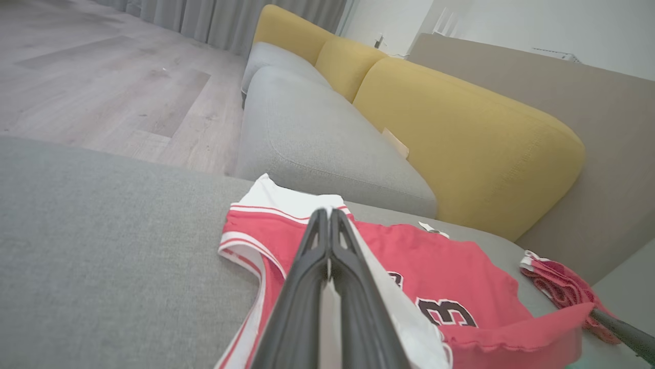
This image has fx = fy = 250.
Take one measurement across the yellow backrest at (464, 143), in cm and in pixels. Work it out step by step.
Real size ≈ 42.9 cm
Opposite edges: (439, 208), (485, 89)
Size in the image = sqrt((485 - 439)^2 + (208 - 89)^2) = 128 px
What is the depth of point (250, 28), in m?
3.02
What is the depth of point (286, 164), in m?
0.56
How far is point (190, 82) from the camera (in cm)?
166.0
